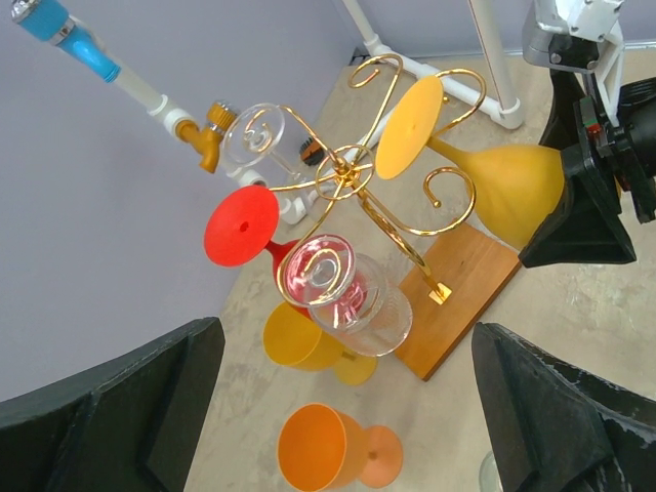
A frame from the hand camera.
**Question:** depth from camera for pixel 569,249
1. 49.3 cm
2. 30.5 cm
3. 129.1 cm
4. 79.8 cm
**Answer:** 2

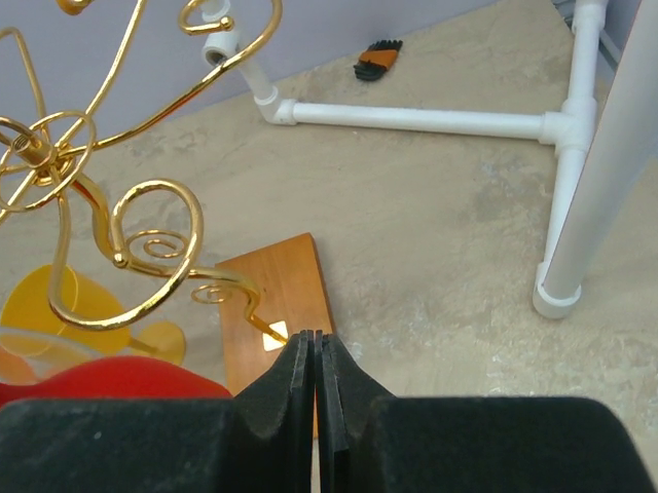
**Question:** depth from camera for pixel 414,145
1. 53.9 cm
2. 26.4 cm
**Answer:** 1

